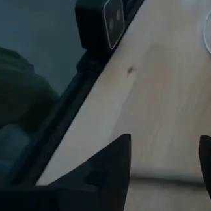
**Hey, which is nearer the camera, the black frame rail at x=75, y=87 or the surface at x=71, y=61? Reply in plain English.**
Between the black frame rail at x=75, y=87 and the surface at x=71, y=61, the one more in the foreground is the black frame rail at x=75, y=87.

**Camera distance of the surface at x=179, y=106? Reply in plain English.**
Seen from the camera, the surface at x=179, y=106 lies at a depth of 170 mm.

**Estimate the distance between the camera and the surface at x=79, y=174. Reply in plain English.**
In camera coordinates, the surface at x=79, y=174 has a depth of 67 mm.

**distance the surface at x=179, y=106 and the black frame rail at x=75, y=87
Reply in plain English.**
Measured point to point, the surface at x=179, y=106 and the black frame rail at x=75, y=87 are 92 mm apart.

